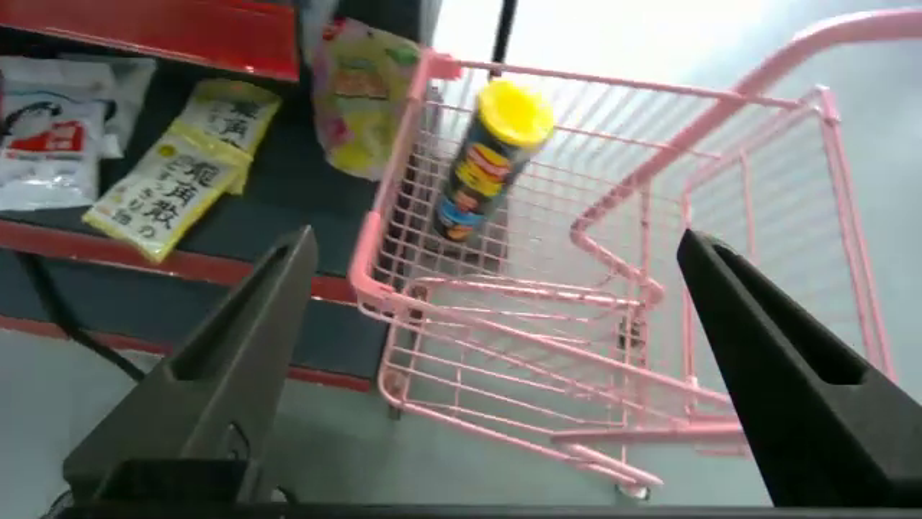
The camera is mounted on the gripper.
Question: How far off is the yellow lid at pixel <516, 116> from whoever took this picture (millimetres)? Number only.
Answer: 394

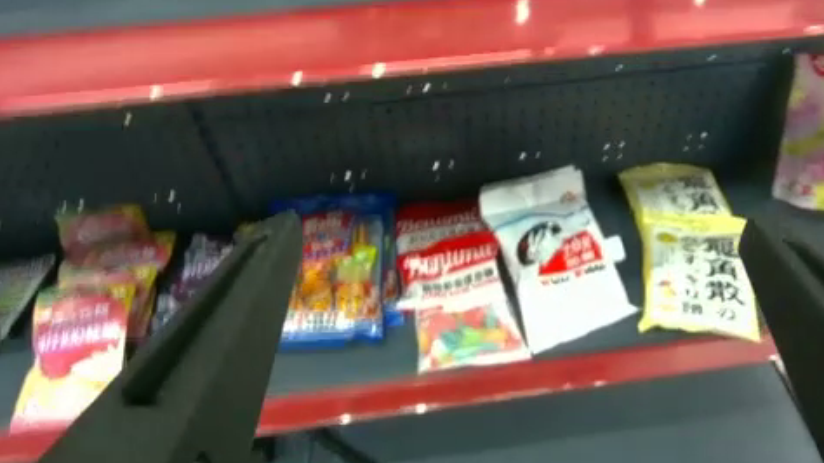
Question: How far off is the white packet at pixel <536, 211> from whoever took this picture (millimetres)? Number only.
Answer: 720

